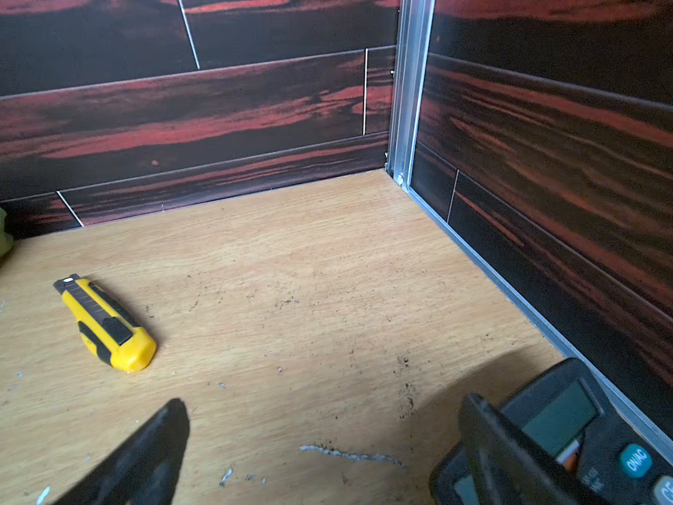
Which is nearest the camera out of the point at <535, 173> and the point at <511, 335>?
Answer: That would be the point at <511, 335>.
Work out how far the point at <604, 359> is from the point at <528, 167>.
Answer: About 171 millimetres, straight-line.
What's the depth to the point at <604, 359>?
Answer: About 256 millimetres.
If I drew a straight line from the point at <511, 335> to the point at <402, 293>, how long would it be?
Answer: About 90 millimetres, straight-line.
